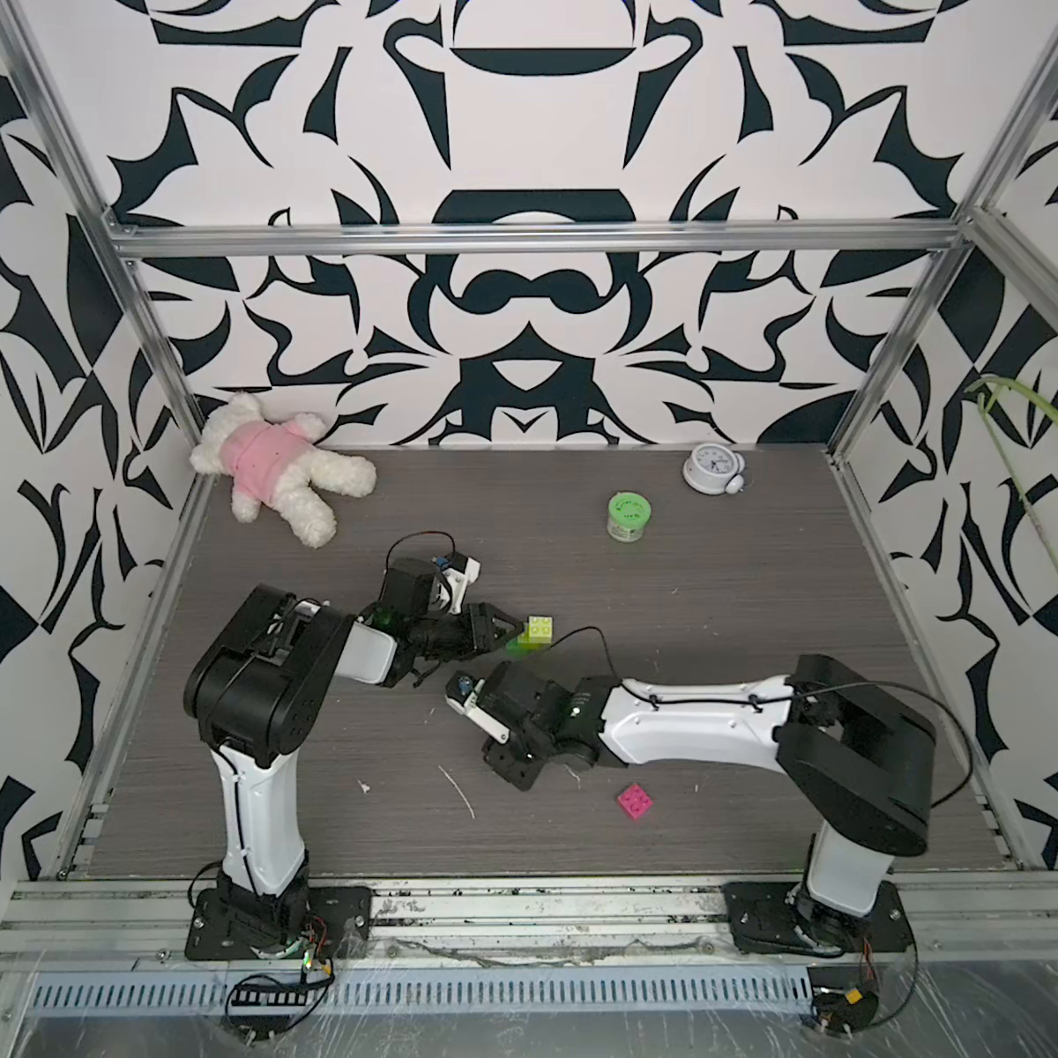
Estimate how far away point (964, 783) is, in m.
0.490
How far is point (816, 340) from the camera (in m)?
1.110
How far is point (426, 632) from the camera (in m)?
0.857
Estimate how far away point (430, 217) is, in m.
0.945
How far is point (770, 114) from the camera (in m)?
0.844
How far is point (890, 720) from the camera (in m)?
0.491
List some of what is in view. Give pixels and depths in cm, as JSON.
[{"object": "green lidded jar", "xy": [629, 511], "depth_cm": 108.0}, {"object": "small white alarm clock", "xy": [715, 468], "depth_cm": 115.6}, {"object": "small yellow connector box", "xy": [839, 997], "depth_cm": 71.4}, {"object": "aluminium front rail", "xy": [43, 926], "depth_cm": 76.5}, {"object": "pink lego brick", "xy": [634, 801], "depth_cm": 82.1}, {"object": "white plush toy pink shirt", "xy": [267, 461], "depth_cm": 108.0}]
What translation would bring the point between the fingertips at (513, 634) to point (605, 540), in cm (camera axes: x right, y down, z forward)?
15.6, -13.1, 14.2
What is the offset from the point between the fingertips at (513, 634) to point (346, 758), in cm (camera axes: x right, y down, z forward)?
-22.2, 14.7, -9.0
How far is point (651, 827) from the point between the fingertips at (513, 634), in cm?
30.5
